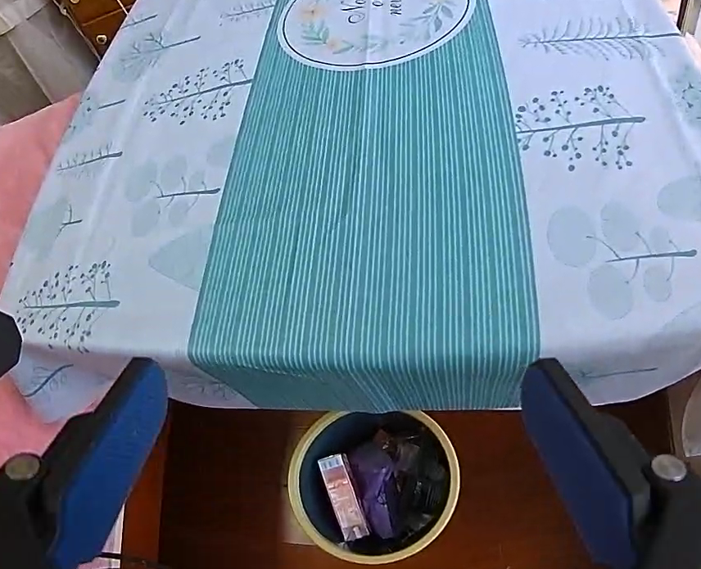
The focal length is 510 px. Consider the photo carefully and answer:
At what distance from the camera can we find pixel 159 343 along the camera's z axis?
339 millimetres

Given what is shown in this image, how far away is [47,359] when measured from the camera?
1.281 feet

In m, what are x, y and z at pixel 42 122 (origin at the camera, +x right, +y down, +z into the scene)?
(-0.544, -0.270, 0.728)

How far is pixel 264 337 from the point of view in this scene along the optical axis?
32.3 centimetres

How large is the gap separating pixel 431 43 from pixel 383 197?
16.8 cm

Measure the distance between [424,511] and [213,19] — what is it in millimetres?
763

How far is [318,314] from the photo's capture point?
32.0 centimetres

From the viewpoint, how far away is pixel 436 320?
0.985 ft

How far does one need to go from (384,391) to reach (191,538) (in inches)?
32.29

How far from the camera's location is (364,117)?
0.382 meters

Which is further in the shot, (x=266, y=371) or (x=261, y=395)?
(x=261, y=395)

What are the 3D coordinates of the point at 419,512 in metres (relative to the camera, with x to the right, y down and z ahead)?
(0.110, 0.369, 0.741)

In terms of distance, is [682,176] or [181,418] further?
[181,418]

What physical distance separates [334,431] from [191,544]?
0.471 metres

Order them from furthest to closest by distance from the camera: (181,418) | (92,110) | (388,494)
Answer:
1. (181,418)
2. (388,494)
3. (92,110)

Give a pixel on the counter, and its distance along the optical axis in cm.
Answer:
(628, 169), 30.6 cm

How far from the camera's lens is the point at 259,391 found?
365 millimetres

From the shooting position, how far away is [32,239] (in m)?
0.426
